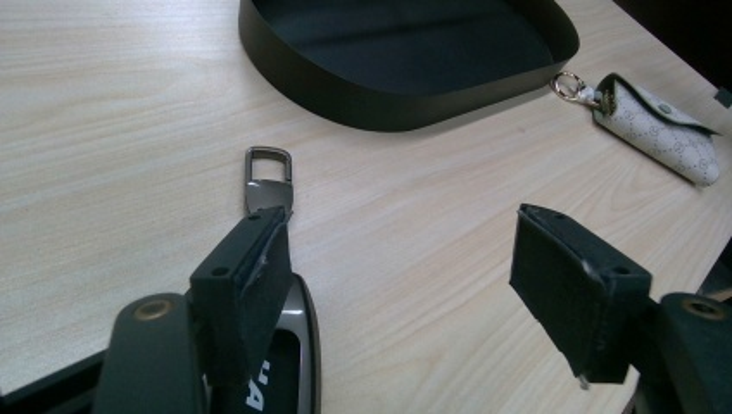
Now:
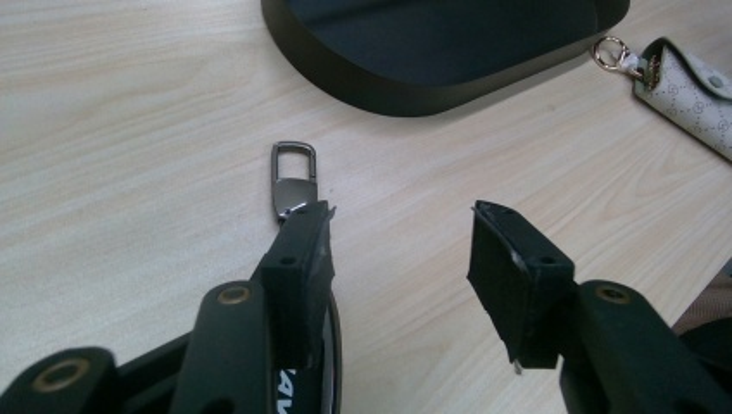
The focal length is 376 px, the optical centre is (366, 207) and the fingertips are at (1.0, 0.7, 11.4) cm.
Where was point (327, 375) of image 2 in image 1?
[303, 390]
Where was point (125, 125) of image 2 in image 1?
[89, 126]
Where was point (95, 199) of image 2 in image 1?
[46, 197]
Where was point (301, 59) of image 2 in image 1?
[277, 74]
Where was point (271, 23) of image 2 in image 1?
[248, 44]
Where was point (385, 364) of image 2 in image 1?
[371, 378]
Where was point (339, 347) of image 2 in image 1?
[318, 359]
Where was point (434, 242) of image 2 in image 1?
[417, 248]
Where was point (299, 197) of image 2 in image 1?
[274, 198]
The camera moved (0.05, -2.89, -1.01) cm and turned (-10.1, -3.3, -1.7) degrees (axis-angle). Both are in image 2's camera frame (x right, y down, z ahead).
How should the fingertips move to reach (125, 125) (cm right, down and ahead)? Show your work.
Same point in image 1: (89, 126)
Lens distortion: small
With the camera's turn undone = (89, 126) rotated by (10.1, 3.3, 1.7) degrees = (110, 50)
Disparity in y = 50 - 125 = -75 px
Pixels from centre = 50 - 207 = -157 px
Depth = (focal length · move down - pixels from centre · move ahead) / disparity = (376 · (-2.89) - (-157) · (-1.01)) / (-75) = (-1086.64 - 158.57) / (-75) = -1245.21 / (-75) = 16.6 cm
Right of the camera = (x - centre x) · depth / focal length = (125 - 366) · 16.6 / 376 = -10.6 cm
Down from the camera = (y - centre y) · depth / focal length = (125 - 207) · 16.6 / 376 = -3.6 cm
From the fingertips = (right, down, depth) - fingertips = (-10.6, -3.6, 16.6) - (1.0, 0.7, 11.4) = (-11.6, -4.3, 5.2) cm
If I closed now, would that point be between the fingertips? no
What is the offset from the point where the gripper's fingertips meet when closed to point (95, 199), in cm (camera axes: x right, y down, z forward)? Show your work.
Same point in image 1: (46, 197)
Lens distortion: small
With the camera's turn undone = (46, 197) rotated by (10.1, 3.3, 1.7) degrees = (77, 123)
Disparity in y = 123 - 199 = -76 px
Pixels from centre = 123 - 207 = -84 px
Depth = (focal length · move down - pixels from centre · move ahead) / disparity = (376 · (-2.89) - (-84) · (-1.01)) / (-76) = (-1086.64 - 84.84) / (-76) = -1171.48 / (-76) = 15.4 cm
Right of the camera = (x - centre x) · depth / focal length = (95 - 366) · 15.4 / 376 = -11.1 cm
Down from the camera = (y - centre y) · depth / focal length = (199 - 207) · 15.4 / 376 = -0.3 cm
From the fingertips = (right, down, depth) - fingertips = (-11.1, -0.3, 15.4) - (1.0, 0.7, 11.4) = (-12.1, -1.0, 4.0) cm
If I closed now, would that point be between the fingertips? no
